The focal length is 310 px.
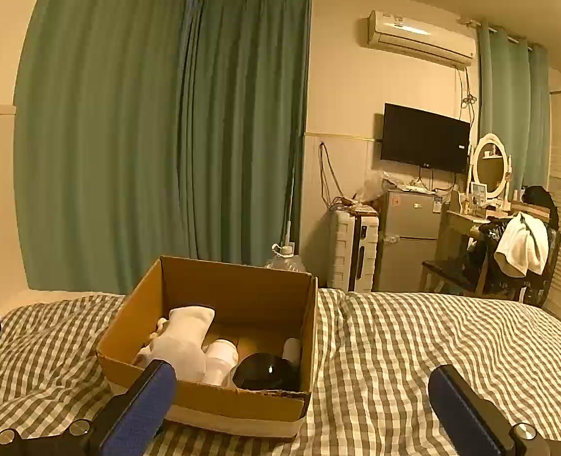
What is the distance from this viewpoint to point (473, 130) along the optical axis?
1.98 meters

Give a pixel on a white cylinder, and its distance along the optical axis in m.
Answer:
(220, 362), 0.325 m

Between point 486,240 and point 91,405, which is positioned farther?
point 486,240

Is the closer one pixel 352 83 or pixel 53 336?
pixel 53 336

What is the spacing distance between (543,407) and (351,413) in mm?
292

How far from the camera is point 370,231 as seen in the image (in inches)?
70.73

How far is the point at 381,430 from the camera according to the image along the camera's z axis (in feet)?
0.86

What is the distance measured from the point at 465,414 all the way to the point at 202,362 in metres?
0.30

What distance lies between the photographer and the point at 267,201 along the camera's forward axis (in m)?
2.17

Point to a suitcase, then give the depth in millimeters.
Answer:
(355,250), 1834 millimeters

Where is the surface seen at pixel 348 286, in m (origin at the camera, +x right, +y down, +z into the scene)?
(0.436, 0.369, 1.899)

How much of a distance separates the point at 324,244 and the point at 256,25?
172.3cm

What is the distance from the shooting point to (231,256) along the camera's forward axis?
7.345 feet

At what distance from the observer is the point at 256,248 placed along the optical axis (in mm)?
2201

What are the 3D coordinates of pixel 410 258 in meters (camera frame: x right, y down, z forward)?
(0.837, 0.183, 1.839)

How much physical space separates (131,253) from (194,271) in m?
1.29

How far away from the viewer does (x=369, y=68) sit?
6.484 ft

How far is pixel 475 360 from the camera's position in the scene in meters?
0.35

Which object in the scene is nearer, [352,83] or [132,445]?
[132,445]

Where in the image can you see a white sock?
[182,337]
